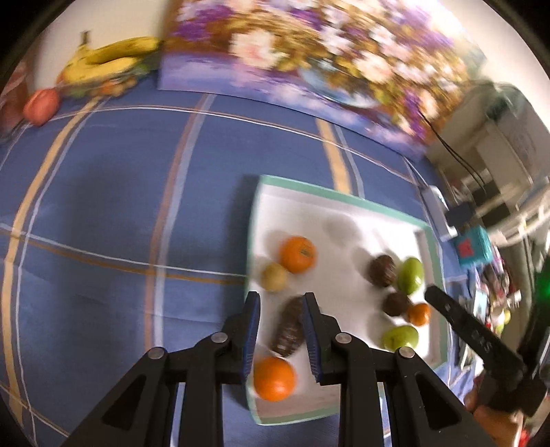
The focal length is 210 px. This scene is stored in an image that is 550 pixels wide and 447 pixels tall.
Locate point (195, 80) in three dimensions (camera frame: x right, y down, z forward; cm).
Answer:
(-13.5, -26.4, 25.2)

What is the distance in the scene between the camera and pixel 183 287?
168 millimetres

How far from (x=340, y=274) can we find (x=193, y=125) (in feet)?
0.866

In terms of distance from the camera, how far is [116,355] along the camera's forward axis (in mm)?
122

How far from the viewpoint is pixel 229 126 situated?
0.829 ft

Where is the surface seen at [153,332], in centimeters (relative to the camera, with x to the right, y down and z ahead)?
(-10.6, 7.7, 14.4)

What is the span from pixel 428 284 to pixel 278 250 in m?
0.257

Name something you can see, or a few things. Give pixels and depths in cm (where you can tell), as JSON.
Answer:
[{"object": "dark brown fruit", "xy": [289, 327], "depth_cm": 15.8}, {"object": "small yellow fruit", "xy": [274, 277], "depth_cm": 17.6}, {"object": "red fruit", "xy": [41, 107]}, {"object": "orange", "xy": [275, 378], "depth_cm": 13.4}]

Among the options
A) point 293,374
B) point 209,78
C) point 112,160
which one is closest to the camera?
point 293,374

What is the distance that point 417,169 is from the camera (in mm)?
418

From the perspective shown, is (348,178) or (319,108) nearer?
(348,178)

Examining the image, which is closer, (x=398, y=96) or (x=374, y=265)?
(x=374, y=265)

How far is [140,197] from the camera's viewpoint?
0.590 ft

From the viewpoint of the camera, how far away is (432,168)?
481mm

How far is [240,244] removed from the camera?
200 mm

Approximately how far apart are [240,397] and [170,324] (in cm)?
8.8

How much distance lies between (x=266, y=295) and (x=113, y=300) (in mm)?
144

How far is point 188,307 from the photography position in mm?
163
